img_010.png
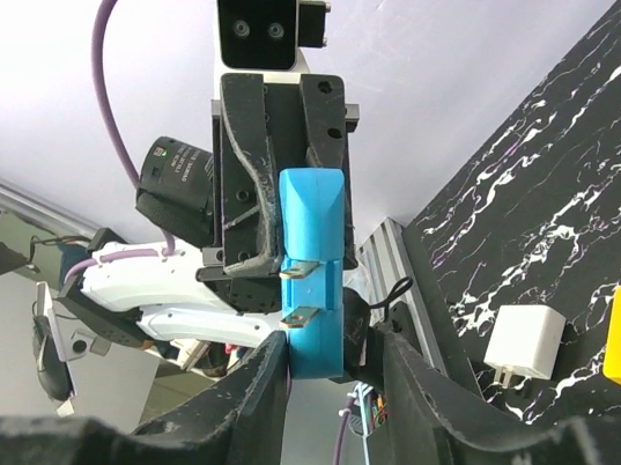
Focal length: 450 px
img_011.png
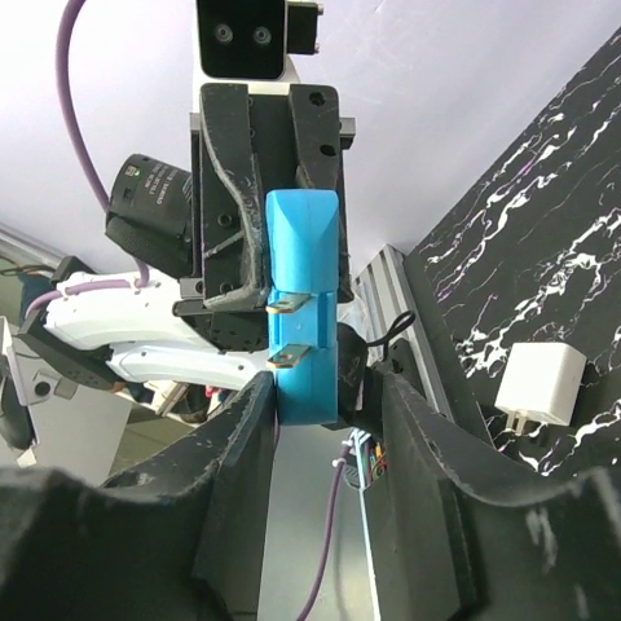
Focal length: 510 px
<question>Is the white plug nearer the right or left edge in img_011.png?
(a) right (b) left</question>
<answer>(a)</answer>
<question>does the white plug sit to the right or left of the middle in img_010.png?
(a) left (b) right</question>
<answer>(b)</answer>
